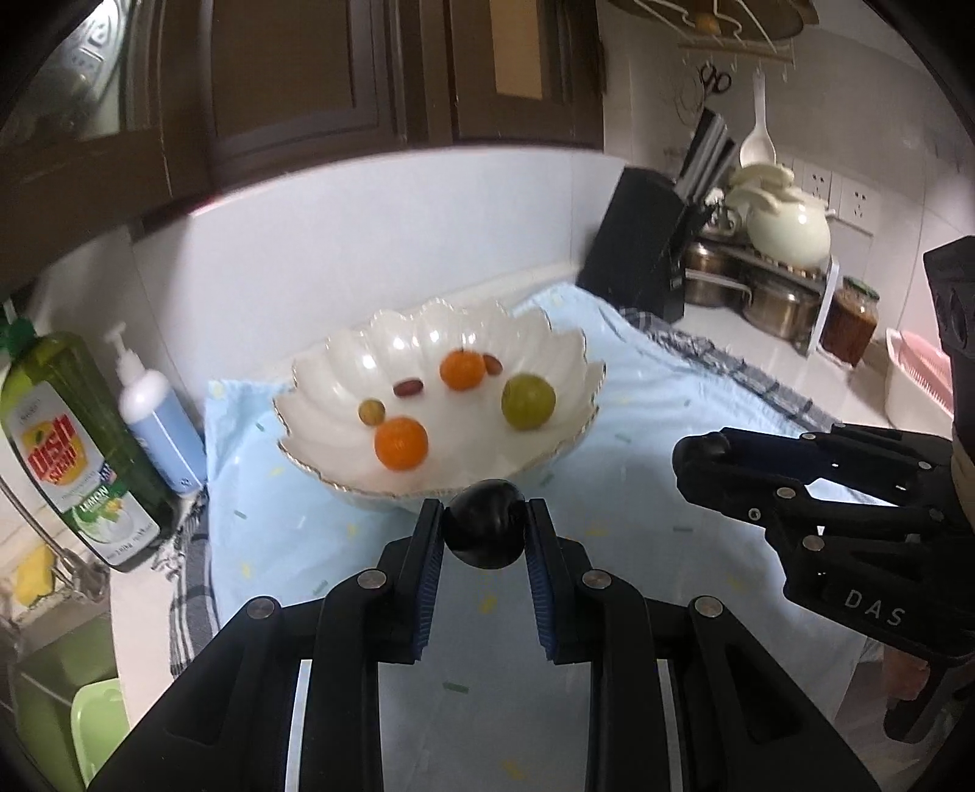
- Which side of the light blue cloth at (286,540) do I nudge, right or left, so it ends up farther from the middle of the image?
(A) right
(B) left
- (A) right
- Sweeping your eyes across from the right edge, would the black knife block at (634,268) be seen after or before the midpoint?
(A) before
(B) after
- (A) before
- Pulling the black knife block at (634,268) toward the side edge of the photo it's closest to: left or right?
(A) right
(B) left
- (A) right
